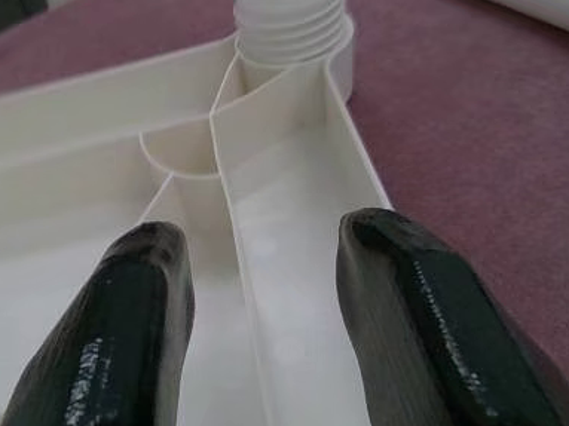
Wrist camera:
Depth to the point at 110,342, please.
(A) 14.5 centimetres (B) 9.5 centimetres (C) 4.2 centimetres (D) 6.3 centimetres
D
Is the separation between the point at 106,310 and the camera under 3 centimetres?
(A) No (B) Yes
A
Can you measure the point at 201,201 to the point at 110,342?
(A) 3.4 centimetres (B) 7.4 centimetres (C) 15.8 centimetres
C
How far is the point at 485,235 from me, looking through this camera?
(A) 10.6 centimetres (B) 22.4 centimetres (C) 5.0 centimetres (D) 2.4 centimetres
B
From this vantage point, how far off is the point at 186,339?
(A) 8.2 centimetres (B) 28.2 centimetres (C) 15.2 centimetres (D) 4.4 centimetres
A
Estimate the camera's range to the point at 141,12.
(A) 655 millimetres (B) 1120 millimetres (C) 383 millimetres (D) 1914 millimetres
C
